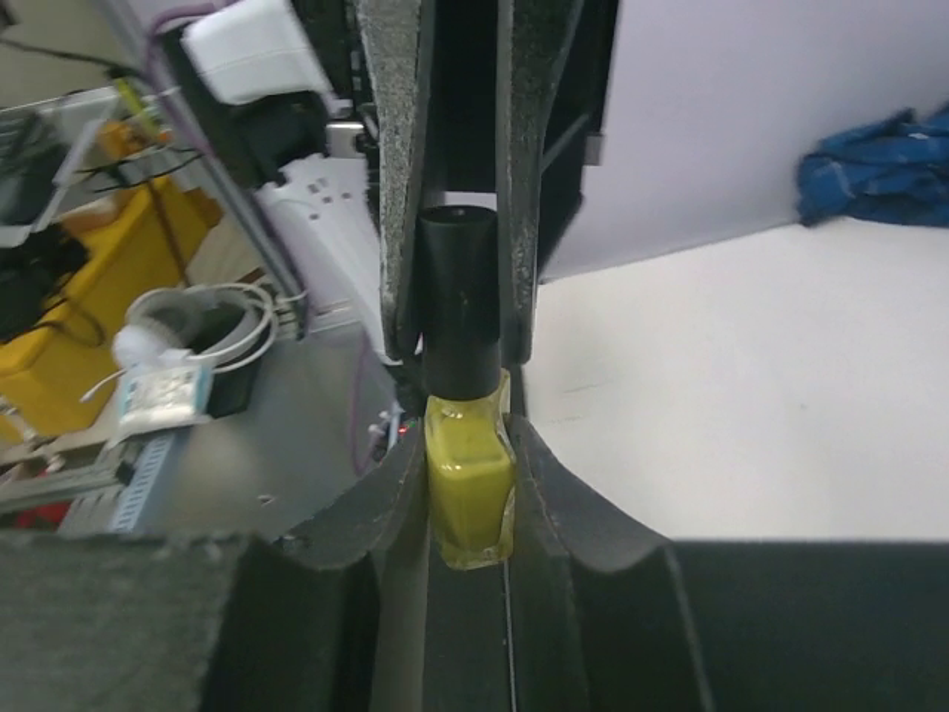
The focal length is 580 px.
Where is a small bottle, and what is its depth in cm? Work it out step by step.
Location: (469, 451)
Edge pixels: (452, 207), (478, 567)
Apparent span = sqrt((478 - 452)^2 + (567 - 207)^2) = 361 px
Real span: about 7.5 cm
Distance from the camera = focal length * real span / apparent span = 580 * 7.5 / 361 = 12.0 cm
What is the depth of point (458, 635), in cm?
50.0
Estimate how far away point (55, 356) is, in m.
2.187
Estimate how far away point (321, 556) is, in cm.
6.7
